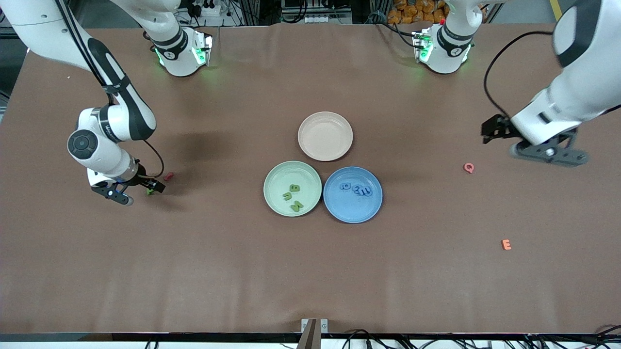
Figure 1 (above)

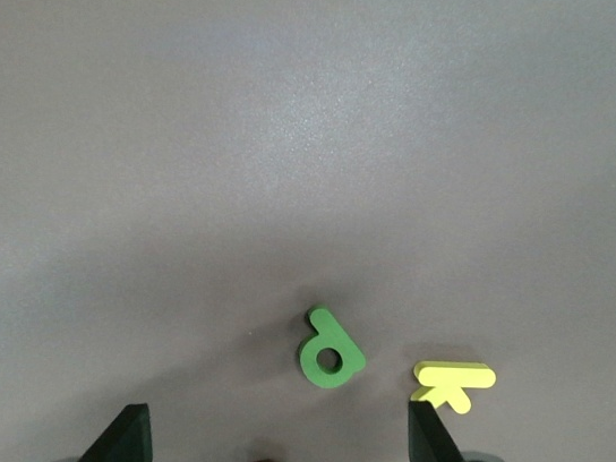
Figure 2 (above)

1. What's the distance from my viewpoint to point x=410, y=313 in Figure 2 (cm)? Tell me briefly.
Point x=410, y=313 in Figure 2 has a depth from the camera of 18cm.
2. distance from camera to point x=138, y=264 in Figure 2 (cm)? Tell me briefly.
Point x=138, y=264 in Figure 2 has a depth from the camera of 18cm.
